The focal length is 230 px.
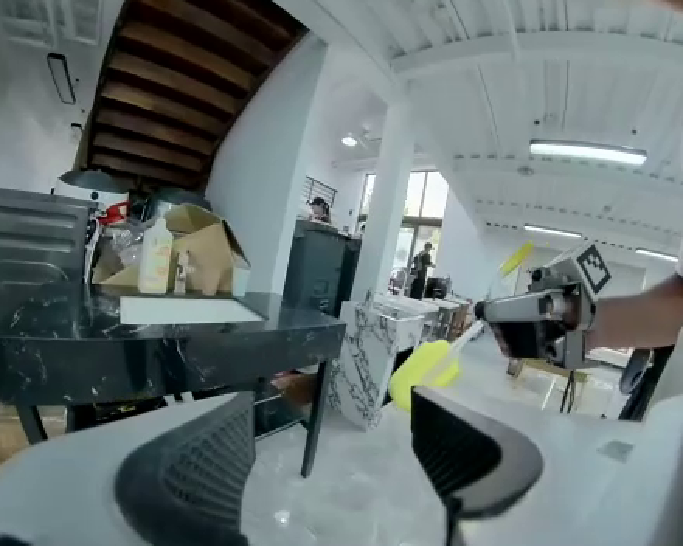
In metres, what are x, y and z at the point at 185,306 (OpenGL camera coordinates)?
(-0.529, -0.112, -0.697)

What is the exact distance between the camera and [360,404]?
147.0 cm

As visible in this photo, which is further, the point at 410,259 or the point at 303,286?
the point at 410,259

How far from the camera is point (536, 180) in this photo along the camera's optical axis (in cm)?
293.0

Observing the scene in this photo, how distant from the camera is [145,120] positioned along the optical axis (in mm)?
1591

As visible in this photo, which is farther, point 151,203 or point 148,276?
point 151,203

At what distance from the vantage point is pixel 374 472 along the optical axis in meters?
1.053

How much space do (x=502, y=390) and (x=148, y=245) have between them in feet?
11.330

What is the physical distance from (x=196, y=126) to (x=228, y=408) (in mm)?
2643

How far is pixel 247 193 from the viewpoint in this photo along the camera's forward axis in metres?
1.830

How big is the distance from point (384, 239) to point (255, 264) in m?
1.064

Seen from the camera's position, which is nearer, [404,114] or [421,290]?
[404,114]

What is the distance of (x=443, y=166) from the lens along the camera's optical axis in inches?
119.65

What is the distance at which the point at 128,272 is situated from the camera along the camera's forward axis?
676mm

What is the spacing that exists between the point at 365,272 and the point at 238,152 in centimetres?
174.5

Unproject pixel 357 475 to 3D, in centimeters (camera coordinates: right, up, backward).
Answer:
(10.1, -109.0, -101.9)

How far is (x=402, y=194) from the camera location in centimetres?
202.1

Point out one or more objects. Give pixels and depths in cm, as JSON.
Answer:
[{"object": "brush", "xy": [422, 371], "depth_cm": 24.9}]
